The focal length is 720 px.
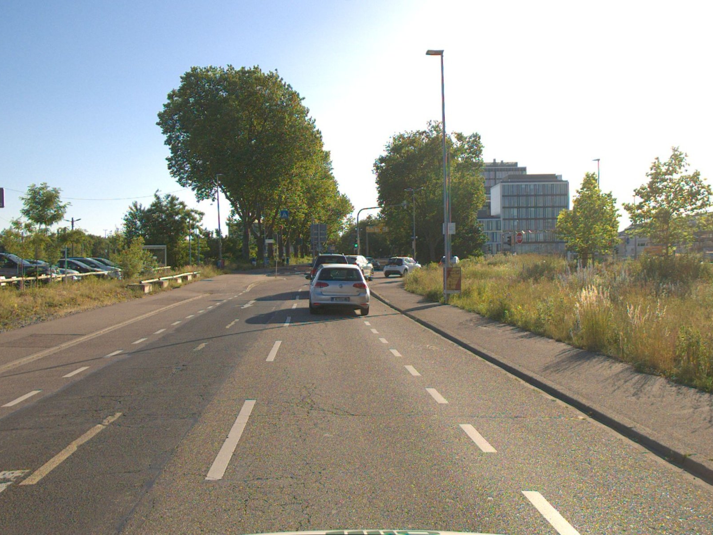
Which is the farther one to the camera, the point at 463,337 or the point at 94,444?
the point at 463,337

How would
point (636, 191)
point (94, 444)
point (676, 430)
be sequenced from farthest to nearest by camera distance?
point (636, 191) > point (676, 430) > point (94, 444)

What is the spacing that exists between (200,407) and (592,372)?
218 inches

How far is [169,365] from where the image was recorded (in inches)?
444

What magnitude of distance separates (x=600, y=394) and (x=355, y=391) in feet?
9.57

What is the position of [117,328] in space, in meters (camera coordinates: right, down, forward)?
(-6.34, 1.55, 18.97)

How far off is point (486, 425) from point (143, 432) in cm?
329

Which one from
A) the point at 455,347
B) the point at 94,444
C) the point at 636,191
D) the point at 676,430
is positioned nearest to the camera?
the point at 94,444

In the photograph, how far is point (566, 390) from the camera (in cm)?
890

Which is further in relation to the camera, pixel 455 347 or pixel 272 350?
pixel 455 347

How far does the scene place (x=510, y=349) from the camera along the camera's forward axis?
12.9 m

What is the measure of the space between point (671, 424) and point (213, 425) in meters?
4.43

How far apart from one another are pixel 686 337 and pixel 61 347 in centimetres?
1182

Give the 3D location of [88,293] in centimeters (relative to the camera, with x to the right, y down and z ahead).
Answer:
(-1013, 95, 2698)

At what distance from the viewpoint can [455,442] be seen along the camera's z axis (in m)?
6.39

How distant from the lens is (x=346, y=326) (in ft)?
58.4

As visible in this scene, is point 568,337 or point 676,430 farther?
point 568,337

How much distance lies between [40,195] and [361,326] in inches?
619

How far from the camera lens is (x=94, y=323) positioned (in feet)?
65.4

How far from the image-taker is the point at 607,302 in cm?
1462

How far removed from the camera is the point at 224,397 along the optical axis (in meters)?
8.33

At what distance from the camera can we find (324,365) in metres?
11.0

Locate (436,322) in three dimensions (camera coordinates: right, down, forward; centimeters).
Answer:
(209, 136, 1882)
